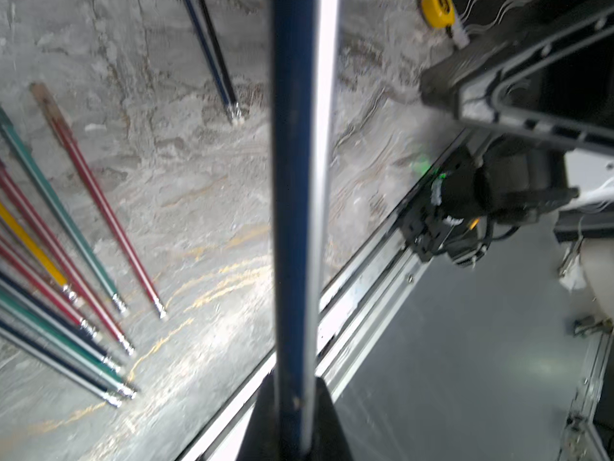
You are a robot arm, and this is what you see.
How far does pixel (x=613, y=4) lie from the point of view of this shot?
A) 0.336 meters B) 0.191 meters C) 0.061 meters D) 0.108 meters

D

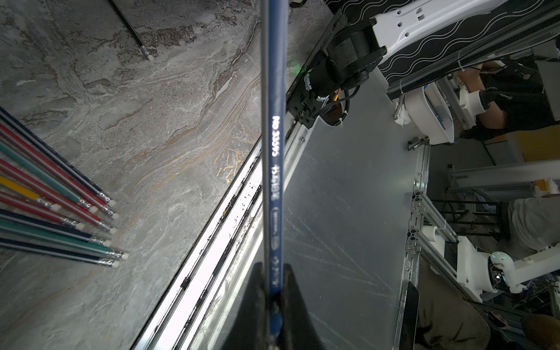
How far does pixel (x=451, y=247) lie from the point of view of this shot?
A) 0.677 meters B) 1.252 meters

A

